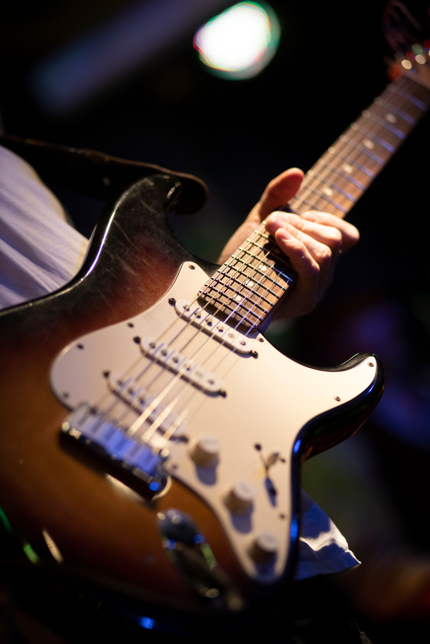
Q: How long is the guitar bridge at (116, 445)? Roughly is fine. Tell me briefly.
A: At its longest, the guitar bridge at (116, 445) measures roughly 0.08 m.
